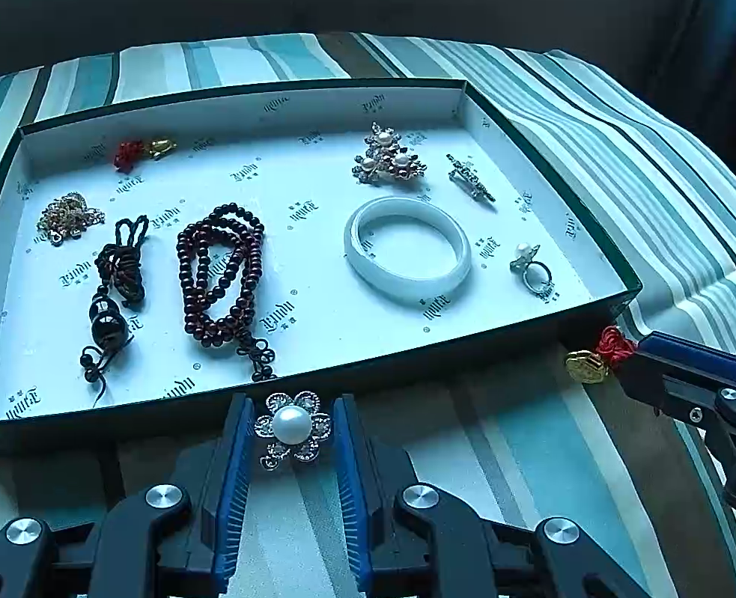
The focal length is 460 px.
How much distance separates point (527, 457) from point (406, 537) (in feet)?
0.44

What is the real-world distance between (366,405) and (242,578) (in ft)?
0.28

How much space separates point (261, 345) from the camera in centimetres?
19.8

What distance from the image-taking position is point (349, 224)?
0.783 feet

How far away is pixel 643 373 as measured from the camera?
147 millimetres

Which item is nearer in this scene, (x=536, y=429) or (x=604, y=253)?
(x=536, y=429)

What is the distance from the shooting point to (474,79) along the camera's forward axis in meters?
0.46

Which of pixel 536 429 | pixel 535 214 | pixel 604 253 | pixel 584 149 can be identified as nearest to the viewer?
pixel 536 429

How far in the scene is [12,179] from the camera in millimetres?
208

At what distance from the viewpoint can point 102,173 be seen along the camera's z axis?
0.819ft

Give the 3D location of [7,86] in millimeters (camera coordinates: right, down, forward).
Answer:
(-376, -235, 342)

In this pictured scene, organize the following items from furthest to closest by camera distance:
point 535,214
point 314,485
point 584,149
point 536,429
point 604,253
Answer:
point 584,149, point 535,214, point 604,253, point 536,429, point 314,485

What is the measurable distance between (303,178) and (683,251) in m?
0.30

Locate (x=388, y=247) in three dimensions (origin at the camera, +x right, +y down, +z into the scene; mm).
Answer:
(12, -28, 249)

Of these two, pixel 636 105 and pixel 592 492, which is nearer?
pixel 592 492

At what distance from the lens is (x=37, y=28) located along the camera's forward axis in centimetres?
47.1

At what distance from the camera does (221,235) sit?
0.23m

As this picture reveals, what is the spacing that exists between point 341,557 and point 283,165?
0.22 meters

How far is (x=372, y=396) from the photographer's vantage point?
193 mm

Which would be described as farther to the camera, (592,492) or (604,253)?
(604,253)

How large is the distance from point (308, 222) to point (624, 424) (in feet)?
0.67

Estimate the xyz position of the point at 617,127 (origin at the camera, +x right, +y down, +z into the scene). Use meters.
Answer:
(0.282, -0.184, 0.431)

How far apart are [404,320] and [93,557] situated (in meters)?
0.17
